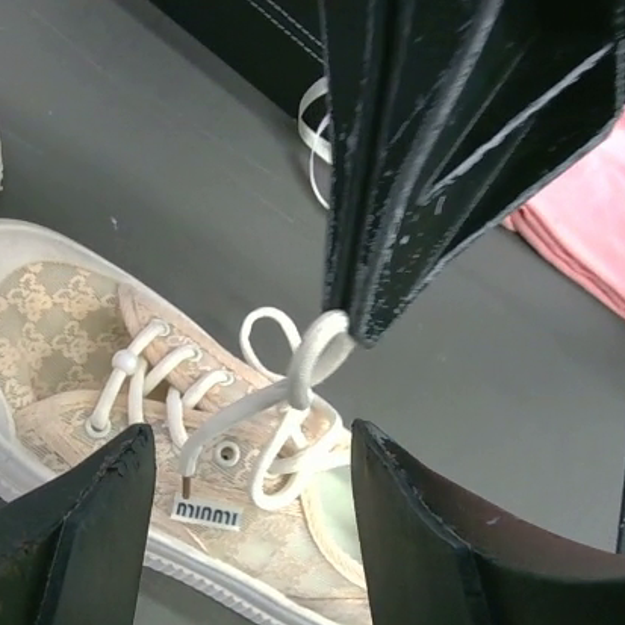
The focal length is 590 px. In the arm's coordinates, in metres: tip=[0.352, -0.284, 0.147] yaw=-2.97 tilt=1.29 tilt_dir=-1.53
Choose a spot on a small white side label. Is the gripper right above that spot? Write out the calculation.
Small white side label: pixel (203, 512)
Spot straight below the gripper: (172, 485)
Gap right in the image ≈ 0.012 m
Gap up in the image ≈ -0.009 m
Image right, in the arm's axes = (cos(yaw), sin(yaw)) = (cos(-2.97), sin(-2.97)) = (-0.985, -0.171)
Image up, in the arm's axes = (-sin(yaw), cos(yaw)) = (0.171, -0.985)
Move = gap right * image right + gap up * image up = 0.012 * (-0.985, -0.171) + (-0.009) * (0.171, -0.985) = (-0.013, 0.007) m
New position = tip + move = (0.352, -0.284) + (-0.013, 0.007) = (0.339, -0.277) m
Distance to move = sqrt((-0.013)^2 + 0.007^2) = 0.015 m
Lined up (within 0.02 m)? 0.015 < 0.02, so yes
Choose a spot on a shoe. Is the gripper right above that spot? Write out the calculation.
Shoe: pixel (38, 348)
Spot straight below the gripper: (172, 485)
Gap right in the image ≈ -0.051 m
Gap up in the image ≈ 0.049 m
Image right, in the arm's axes = (cos(yaw), sin(yaw)) = (cos(-2.97), sin(-2.97)) = (-0.985, -0.171)
Image up, in the arm's axes = (-sin(yaw), cos(yaw)) = (0.171, -0.985)
Move = gap right * image right + gap up * image up = -0.051 * (-0.985, -0.171) + 0.049 * (0.171, -0.985) = (0.059, -0.040) m
New position = tip + move = (0.352, -0.284) + (0.059, -0.040) = (0.411, -0.324) m
Distance to move = sqrt(0.059^2 + (-0.040)^2) = 0.071 m
Lined up (within 0.02 m)? 0.071 >= 0.02, so no
